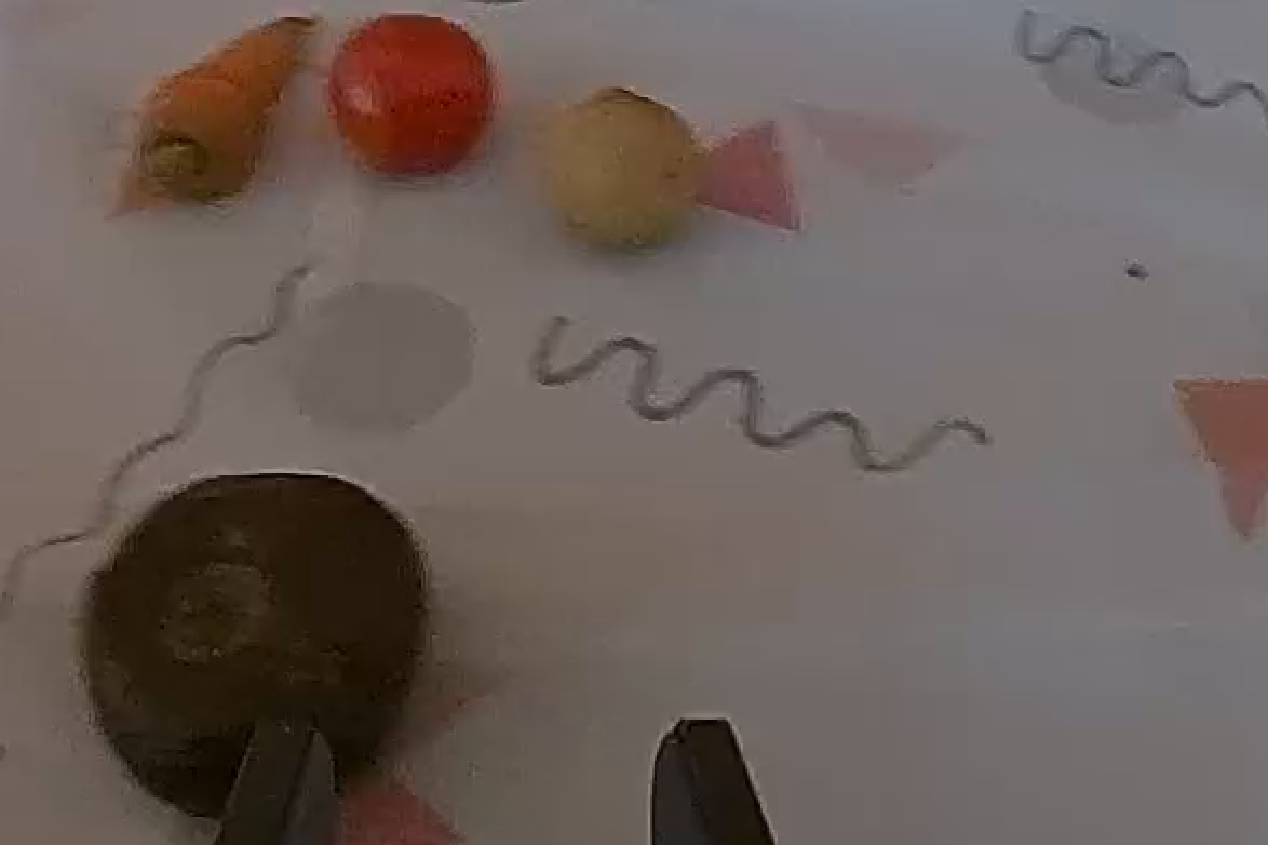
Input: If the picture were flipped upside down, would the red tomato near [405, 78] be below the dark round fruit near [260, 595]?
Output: yes
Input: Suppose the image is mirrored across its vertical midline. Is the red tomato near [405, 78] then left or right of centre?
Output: right
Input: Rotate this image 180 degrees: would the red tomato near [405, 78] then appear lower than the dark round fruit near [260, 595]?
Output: yes
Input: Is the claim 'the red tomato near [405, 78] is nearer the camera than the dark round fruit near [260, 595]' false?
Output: yes
